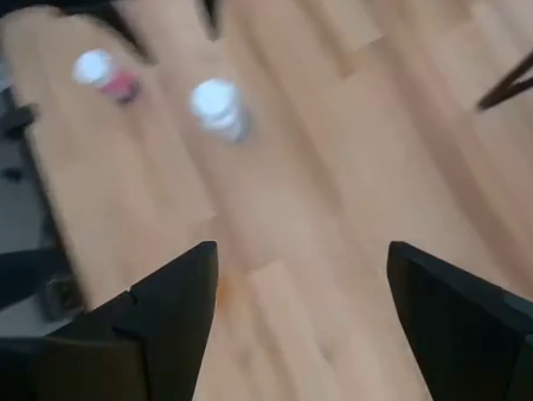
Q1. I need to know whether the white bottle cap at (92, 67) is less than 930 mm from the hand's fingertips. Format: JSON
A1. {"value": true}

